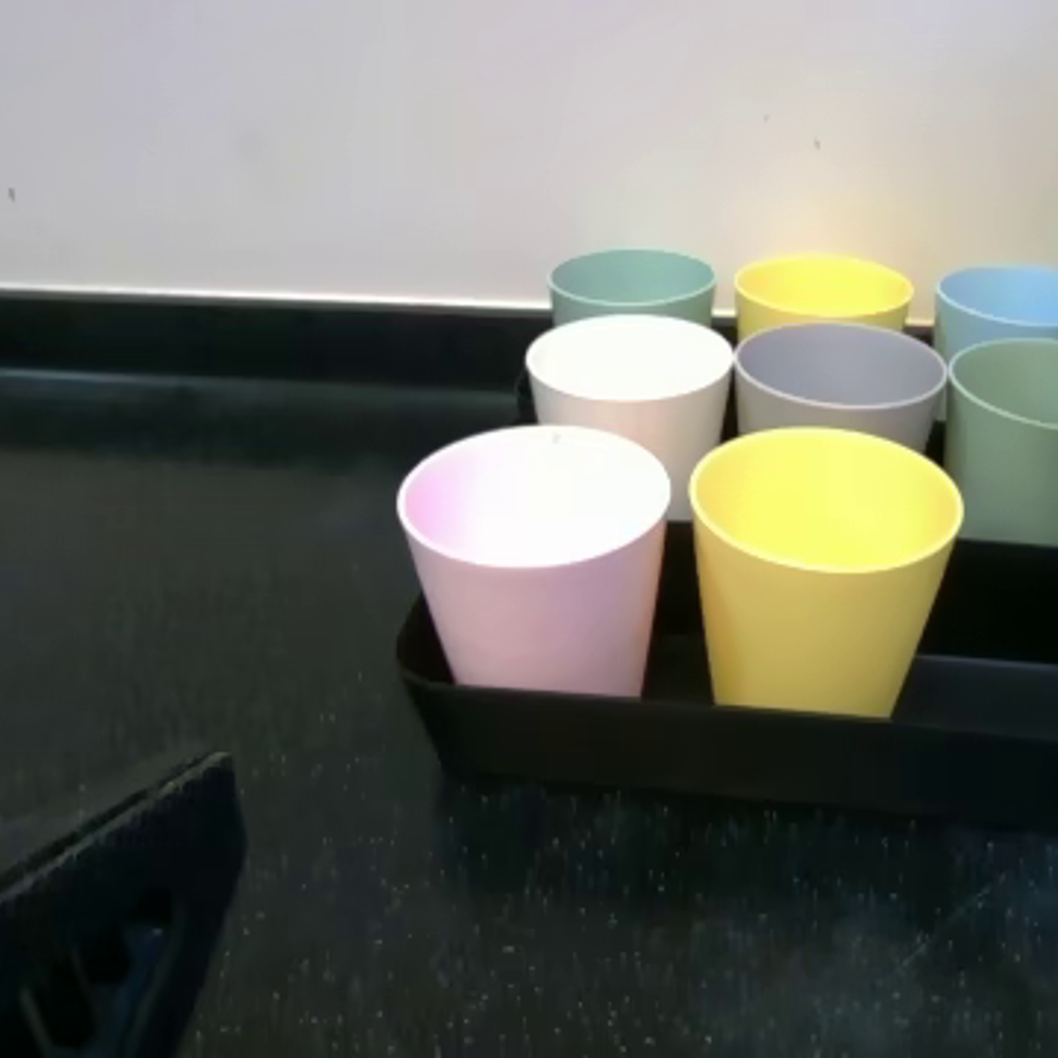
Q: Planning a pinch grasp on the pink cup @ (530, 504): how wide is it?
A) 7.2 centimeters B) 4.5 centimeters C) 11.5 centimeters
A: A
Q: Tell me the distance between the camera and the yellow cup @ (830, 509).
A) 107.9 centimeters B) 60.2 centimeters C) 193.4 centimeters D) 33.5 centimeters
A: D
Q: The yellow cup @ (830, 509) to the pink cup @ (530, 504), how far?
A) 7.1 centimeters B) 10.5 centimeters C) 4.8 centimeters
A: B
Q: What's the z-distance of the pink cup @ (530, 504) from the camera?
A) 33.2 centimeters B) 19.5 centimeters
A: A
